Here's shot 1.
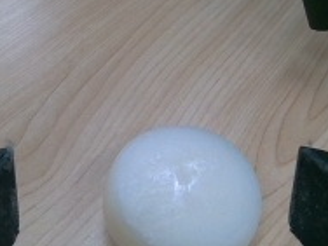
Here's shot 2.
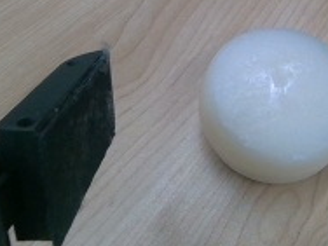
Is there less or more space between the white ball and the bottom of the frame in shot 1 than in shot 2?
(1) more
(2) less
2
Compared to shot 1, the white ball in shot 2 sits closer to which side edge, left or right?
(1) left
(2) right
2
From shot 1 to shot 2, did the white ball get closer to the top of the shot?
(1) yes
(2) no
1
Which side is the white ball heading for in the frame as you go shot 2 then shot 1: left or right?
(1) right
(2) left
2
